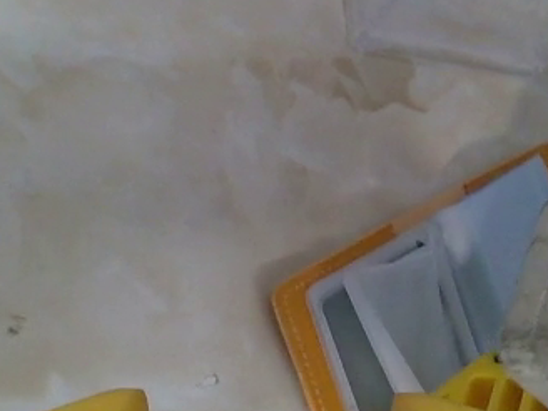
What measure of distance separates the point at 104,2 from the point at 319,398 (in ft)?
0.45

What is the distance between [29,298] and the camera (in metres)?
0.17

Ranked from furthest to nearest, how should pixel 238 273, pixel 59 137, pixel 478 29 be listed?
pixel 478 29, pixel 238 273, pixel 59 137

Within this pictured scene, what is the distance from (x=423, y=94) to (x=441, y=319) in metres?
0.09

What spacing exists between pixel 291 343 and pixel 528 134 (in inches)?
6.12

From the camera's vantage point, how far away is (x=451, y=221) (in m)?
0.25

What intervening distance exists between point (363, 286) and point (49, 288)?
0.10m

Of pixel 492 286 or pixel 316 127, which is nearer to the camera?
pixel 316 127

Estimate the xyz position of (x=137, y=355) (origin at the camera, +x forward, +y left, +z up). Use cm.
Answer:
(18.4, 3.8, -4.2)

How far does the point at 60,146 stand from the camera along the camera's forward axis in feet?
0.60

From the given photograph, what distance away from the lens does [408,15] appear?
0.26m

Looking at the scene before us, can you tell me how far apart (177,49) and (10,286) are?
88mm

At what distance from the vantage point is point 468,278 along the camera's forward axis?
0.798 ft

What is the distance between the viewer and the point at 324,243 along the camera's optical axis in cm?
22.3

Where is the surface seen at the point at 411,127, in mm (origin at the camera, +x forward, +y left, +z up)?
(253, -53, 30)

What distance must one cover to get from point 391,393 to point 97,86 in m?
0.13

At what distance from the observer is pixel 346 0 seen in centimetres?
24.6

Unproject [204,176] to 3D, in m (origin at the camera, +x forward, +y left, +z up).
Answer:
(0.204, 0.021, 0.009)

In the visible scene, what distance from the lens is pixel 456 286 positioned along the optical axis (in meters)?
0.24

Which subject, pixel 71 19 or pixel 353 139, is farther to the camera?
pixel 353 139

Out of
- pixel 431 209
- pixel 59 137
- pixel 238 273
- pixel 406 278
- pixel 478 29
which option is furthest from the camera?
pixel 478 29

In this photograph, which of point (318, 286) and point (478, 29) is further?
point (478, 29)

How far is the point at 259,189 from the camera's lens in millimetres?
213
